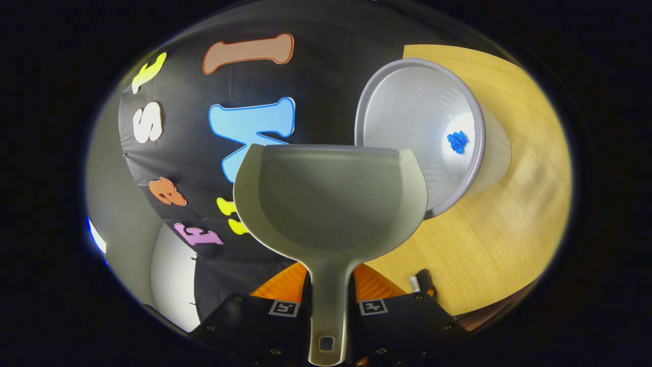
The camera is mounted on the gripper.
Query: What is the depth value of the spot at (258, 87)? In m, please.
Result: It's 0.403 metres away.
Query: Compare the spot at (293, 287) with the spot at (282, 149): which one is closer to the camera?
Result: The closer one is the spot at (293, 287).
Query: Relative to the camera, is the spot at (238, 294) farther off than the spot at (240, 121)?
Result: Nope
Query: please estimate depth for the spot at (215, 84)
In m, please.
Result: Its depth is about 0.351 metres.
